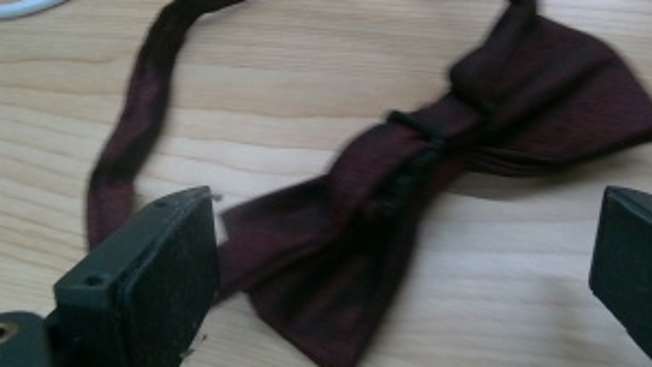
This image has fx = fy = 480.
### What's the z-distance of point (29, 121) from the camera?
19.3 centimeters.

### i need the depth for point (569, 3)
14.8 centimeters.

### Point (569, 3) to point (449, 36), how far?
4.0 centimeters.

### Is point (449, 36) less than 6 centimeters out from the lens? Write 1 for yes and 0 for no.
0

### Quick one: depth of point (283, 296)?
11.5 centimeters.

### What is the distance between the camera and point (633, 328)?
7.9 centimeters.

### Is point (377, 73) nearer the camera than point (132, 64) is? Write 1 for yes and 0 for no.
1

